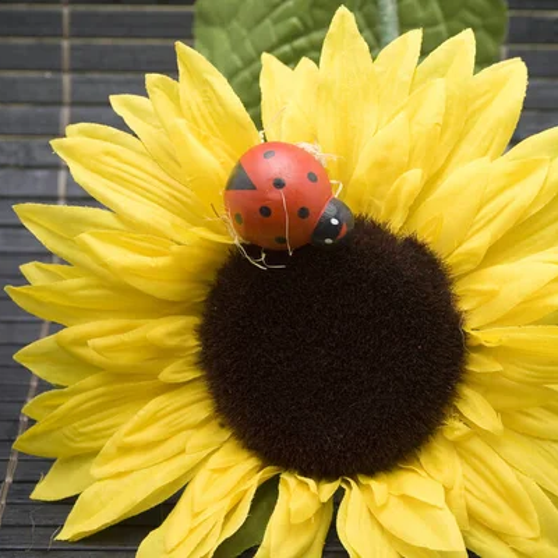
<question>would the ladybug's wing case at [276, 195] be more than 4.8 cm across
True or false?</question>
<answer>false</answer>
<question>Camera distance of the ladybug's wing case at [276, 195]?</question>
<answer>0.365 m</answer>
